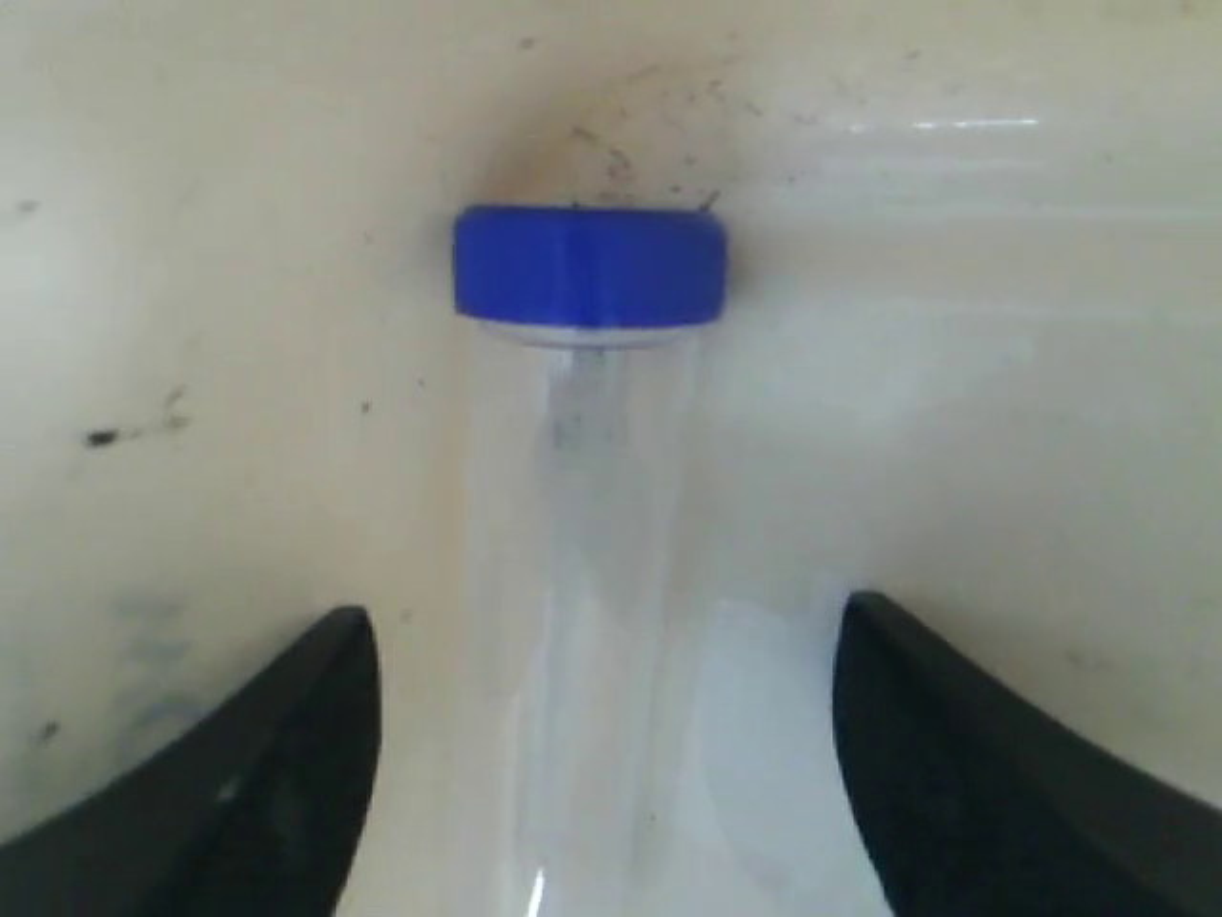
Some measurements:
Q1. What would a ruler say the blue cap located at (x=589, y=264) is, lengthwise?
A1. Maybe 3.1 cm.

